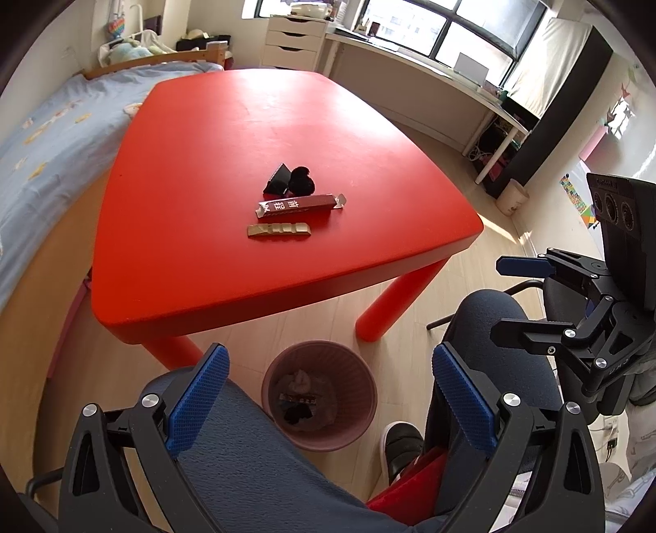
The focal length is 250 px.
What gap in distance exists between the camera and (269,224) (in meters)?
0.229

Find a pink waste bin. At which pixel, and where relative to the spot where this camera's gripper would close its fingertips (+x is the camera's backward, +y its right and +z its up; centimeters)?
(320, 427), offset (-39.7, -2.5, -32.0)

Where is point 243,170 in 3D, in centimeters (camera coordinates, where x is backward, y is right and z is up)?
(-27.1, -10.5, 12.9)

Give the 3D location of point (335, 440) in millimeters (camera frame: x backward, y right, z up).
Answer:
(-407, 8, -307)

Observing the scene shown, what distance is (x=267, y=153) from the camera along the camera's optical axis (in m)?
0.299

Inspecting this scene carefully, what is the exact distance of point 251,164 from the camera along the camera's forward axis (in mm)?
279

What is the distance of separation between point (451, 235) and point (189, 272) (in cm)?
30.5

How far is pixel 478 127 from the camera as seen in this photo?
159.9cm

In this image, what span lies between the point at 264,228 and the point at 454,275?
95.1 centimetres

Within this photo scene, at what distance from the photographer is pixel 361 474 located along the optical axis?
50.8 centimetres

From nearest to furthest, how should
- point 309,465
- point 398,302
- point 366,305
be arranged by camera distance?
1. point 309,465
2. point 398,302
3. point 366,305

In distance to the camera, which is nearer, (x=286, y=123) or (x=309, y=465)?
(x=309, y=465)

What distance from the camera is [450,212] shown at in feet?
1.098

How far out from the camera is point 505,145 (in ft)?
4.058

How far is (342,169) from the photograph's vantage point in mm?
318

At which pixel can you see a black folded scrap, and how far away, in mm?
(278, 181), 250 mm

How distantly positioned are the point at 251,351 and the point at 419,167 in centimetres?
57.5

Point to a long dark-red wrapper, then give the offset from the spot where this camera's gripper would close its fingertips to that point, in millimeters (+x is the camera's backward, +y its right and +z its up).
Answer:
(297,206), offset (-106, -32, 104)

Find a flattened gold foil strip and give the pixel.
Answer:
(279,231)

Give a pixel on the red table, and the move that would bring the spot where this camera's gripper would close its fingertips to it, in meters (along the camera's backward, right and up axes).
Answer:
(185, 254), offset (-0.064, -0.128, 0.055)

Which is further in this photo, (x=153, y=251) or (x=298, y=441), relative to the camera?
(x=298, y=441)

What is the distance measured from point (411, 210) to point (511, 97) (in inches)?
83.56
